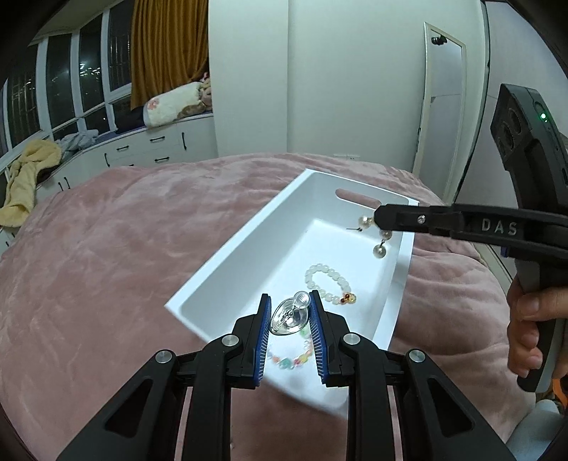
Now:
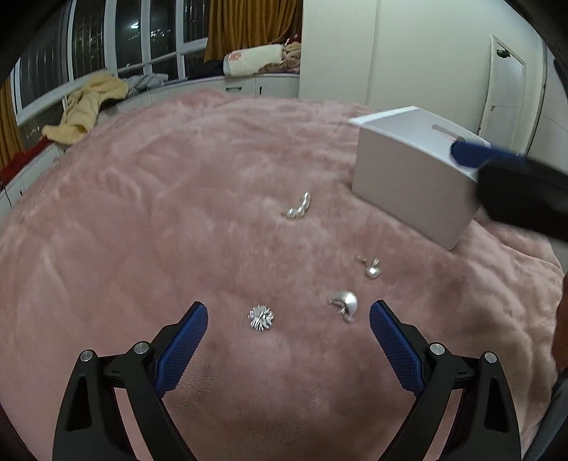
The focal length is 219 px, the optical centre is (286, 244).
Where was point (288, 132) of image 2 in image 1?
[166, 244]
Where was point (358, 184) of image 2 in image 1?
hidden
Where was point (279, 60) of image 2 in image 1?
[197, 101]
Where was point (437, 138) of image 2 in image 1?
[344, 205]
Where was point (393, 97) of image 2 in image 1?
[318, 118]
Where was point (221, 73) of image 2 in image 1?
[143, 124]
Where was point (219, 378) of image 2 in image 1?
out of view
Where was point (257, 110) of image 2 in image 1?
[148, 202]
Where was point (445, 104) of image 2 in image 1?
[378, 110]
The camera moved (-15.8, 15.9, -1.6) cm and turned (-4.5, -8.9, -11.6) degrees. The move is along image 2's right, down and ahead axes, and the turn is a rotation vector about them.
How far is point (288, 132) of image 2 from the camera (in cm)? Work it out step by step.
Match in image 1: (166, 244)
Lens distortion: too large to triangulate
Depth ≈ 39.8 cm
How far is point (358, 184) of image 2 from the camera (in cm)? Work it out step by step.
Match in image 1: hidden, so can't triangulate
Depth ≈ 25.7 cm
